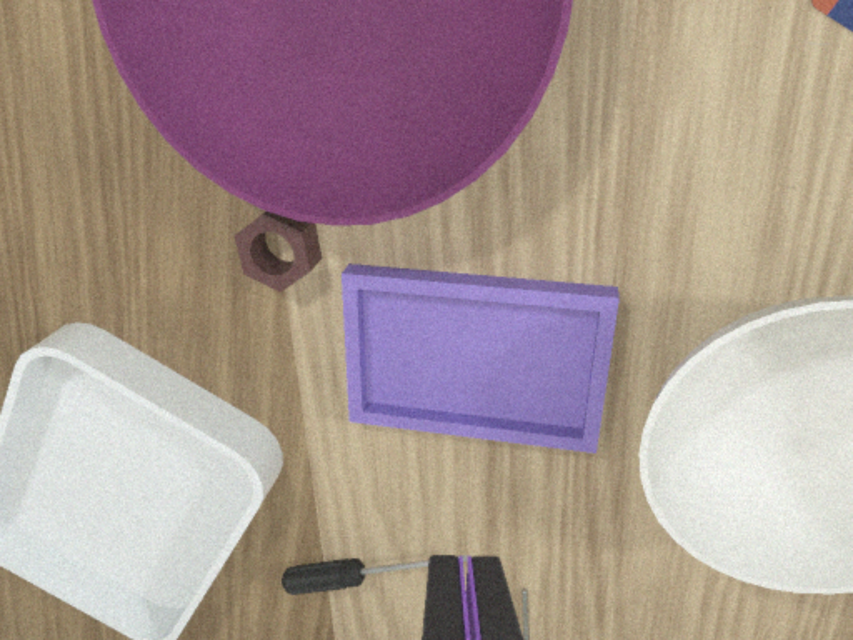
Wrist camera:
- Next target the nut: what gripper-frame move gets the fingertips there? Roughly is fine.
- left: 8 centimeters; up: 3 centimeters; forward: 20 centimeters
- Next target the surface at (637, 92): what gripper-frame move gets the fingertips there? Roughly is fine.
- right: 7 centimeters; up: 10 centimeters; forward: 16 centimeters
- Measured only along the gripper's pointing direction, how far away from the fingertips is the screwdriver near (337, 574)? Roughly is fine.
- ~23 centimeters
- Forward distance along the approach axis, fingertips to the surface at (778, 185)? Roughly is fine.
- ~16 centimeters
- To aim at the surface at (498, 107), where should the TCP go, across and up or down? Roughly is fine.
- right: 2 centimeters; up: 9 centimeters
- Fingers closer to the tray near (478, 354) or the tray near (124, 480)?
- the tray near (478, 354)
- the move, not forward, that aims the claw at the surface at (778, 185)? Roughly is fine.
- right: 13 centimeters; up: 6 centimeters
- am i left of the bowl near (762, 449)
- yes
